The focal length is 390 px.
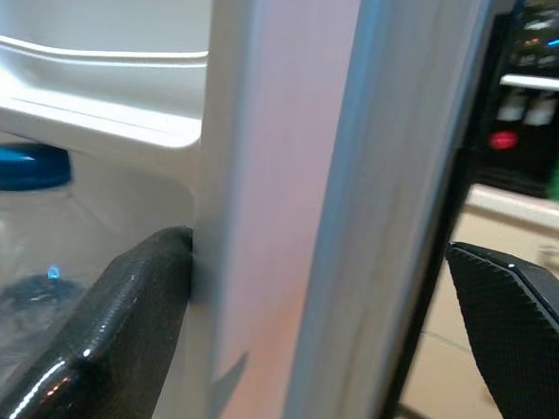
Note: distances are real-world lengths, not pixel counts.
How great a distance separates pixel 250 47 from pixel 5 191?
0.112m

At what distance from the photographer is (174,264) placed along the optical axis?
0.272ft

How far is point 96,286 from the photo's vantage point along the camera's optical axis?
70 millimetres

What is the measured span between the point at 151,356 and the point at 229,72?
58mm

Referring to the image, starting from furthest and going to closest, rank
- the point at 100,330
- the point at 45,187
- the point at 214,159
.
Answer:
the point at 45,187 → the point at 214,159 → the point at 100,330

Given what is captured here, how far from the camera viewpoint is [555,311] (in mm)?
66

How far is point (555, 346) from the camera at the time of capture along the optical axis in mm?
64

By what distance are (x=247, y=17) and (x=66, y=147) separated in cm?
7.9

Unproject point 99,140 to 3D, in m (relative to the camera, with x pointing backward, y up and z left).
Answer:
(-0.115, 0.020, 0.053)

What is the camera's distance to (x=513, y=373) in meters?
0.073

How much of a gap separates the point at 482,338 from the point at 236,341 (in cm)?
6.0

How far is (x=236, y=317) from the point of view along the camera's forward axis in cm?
9.8

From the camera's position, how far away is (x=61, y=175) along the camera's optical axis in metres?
0.135

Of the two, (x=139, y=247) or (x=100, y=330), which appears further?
(x=139, y=247)

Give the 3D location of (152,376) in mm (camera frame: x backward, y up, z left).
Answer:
(-74, -32, 24)

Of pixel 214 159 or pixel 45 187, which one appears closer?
pixel 214 159

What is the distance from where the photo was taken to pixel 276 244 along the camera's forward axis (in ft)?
0.350

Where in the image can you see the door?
(297, 214)
